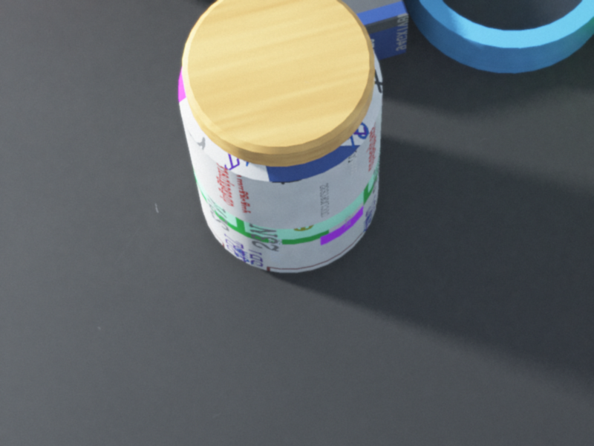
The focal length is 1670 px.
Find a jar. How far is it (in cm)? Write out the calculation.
Position in the image: (284, 128)
Endpoints: (186, 136), (379, 136)
Span in the image = 379 − 186 = 193 px
Actual span ≈ 7.1 cm
Depth = focal length × actual span / span in the image = 1670 × 7.1 / 193 = 61.4 cm
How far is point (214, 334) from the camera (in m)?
0.681
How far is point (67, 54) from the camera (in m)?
0.729
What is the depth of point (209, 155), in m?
0.596
